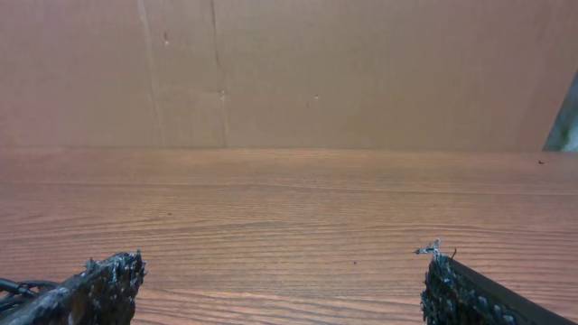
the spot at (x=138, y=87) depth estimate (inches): 23.8
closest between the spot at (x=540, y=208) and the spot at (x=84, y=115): spot at (x=540, y=208)
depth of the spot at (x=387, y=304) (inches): 11.3
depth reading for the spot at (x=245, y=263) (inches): 13.4
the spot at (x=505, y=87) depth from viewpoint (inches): 21.8
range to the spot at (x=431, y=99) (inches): 22.6
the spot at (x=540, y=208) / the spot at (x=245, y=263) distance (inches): 16.8
